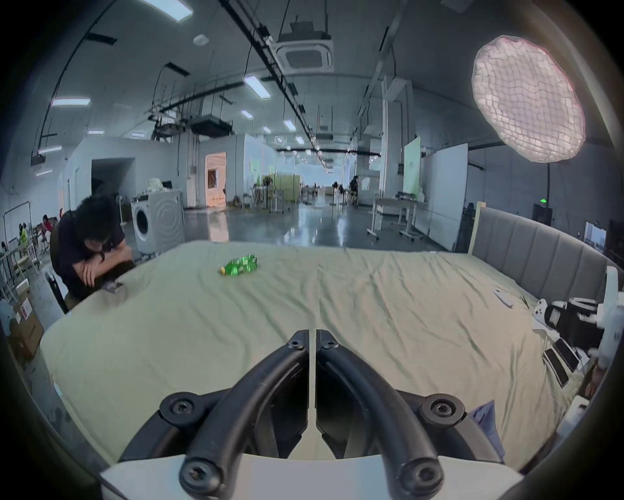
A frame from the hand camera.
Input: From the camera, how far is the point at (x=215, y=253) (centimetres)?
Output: Approximately 89.8cm.
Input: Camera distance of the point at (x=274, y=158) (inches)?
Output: Looks like 278.3in.
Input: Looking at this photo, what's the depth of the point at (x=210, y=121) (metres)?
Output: The point at (x=210, y=121) sits about 4.681m away.
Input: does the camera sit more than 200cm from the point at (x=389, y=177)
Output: yes
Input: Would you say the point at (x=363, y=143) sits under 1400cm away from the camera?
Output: yes
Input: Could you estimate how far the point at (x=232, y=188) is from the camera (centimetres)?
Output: Depth: 645.8cm.
